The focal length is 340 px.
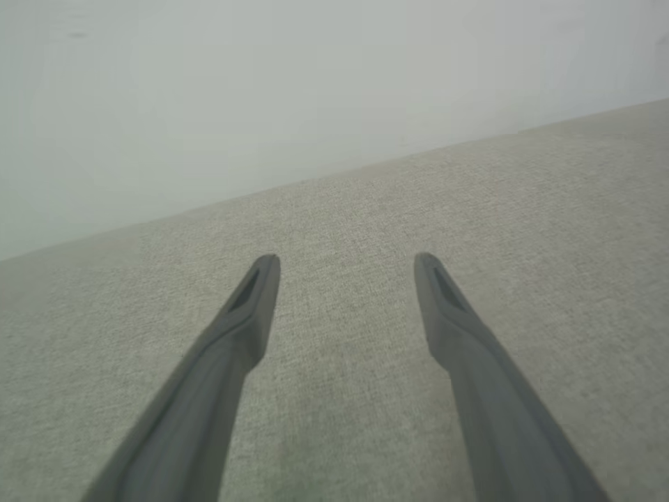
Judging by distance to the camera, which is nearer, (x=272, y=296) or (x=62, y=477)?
(x=272, y=296)

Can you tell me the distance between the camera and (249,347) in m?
0.083

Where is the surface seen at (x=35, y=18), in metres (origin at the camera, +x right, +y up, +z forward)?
(-0.330, 0.255, 0.367)

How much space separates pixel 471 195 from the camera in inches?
9.21

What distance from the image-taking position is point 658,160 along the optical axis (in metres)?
0.224

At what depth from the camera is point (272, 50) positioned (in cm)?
42.2

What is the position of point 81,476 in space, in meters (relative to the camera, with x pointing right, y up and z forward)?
(-0.096, -0.086, 0.133)

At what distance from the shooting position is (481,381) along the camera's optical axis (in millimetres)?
65

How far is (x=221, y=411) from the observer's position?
70mm

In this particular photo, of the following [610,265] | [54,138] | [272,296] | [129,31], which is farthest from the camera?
[54,138]

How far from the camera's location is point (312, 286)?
0.190 meters

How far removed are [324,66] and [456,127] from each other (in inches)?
8.92

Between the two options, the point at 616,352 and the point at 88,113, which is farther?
the point at 88,113

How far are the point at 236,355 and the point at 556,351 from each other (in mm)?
124

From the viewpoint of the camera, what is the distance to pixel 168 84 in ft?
1.396

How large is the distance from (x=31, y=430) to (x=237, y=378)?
0.146 metres

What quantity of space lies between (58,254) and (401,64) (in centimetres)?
45.0

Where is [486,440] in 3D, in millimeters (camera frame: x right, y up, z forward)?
(27, -34, 60)

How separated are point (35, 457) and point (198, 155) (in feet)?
1.329

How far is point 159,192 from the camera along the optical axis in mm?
499

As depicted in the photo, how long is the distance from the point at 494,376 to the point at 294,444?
89 millimetres

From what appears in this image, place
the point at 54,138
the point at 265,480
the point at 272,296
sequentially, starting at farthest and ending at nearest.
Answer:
the point at 54,138 → the point at 265,480 → the point at 272,296

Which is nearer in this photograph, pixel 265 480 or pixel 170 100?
pixel 265 480
